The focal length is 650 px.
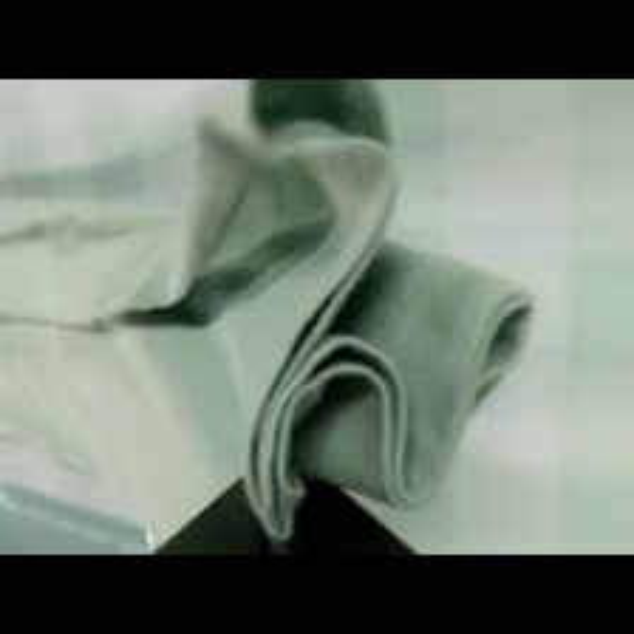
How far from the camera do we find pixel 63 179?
34.7 centimetres

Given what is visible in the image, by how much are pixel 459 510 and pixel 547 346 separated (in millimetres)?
75

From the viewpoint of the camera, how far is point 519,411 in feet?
0.737

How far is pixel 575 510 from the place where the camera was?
0.221 metres

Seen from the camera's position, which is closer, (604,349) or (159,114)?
(604,349)

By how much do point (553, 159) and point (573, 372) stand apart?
2.63 inches

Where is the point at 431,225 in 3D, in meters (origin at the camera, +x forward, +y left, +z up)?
(0.225, -0.054, 0.044)

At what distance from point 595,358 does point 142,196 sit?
0.208m

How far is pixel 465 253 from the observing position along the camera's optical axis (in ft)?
0.724

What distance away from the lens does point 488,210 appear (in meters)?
0.211

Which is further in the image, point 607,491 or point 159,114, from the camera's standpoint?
point 159,114

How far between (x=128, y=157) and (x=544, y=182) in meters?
0.195

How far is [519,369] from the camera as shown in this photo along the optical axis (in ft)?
0.722

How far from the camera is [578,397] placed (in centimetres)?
21.0

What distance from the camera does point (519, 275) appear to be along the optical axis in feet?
0.692

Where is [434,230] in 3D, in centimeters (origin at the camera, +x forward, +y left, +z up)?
(22.5, -5.5, 4.2)

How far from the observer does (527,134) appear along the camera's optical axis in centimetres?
19.7

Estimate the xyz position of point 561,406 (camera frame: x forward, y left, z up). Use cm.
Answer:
(21.4, -9.5, -1.8)

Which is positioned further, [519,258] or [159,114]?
[159,114]

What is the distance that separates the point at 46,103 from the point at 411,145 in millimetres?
215

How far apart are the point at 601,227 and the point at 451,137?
0.056 m
